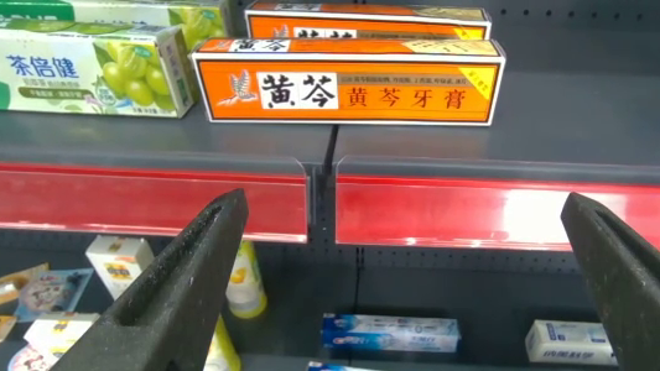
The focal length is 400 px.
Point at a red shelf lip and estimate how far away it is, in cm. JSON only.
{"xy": [420, 212], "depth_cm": 24.2}
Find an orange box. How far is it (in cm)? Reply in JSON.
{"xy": [354, 81], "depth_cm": 25.3}
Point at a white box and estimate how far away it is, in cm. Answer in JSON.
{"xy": [564, 341], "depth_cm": 58.0}
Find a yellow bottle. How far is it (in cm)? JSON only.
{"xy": [222, 362], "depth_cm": 53.6}
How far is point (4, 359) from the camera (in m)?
0.586
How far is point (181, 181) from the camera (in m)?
0.238
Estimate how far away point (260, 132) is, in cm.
26.2
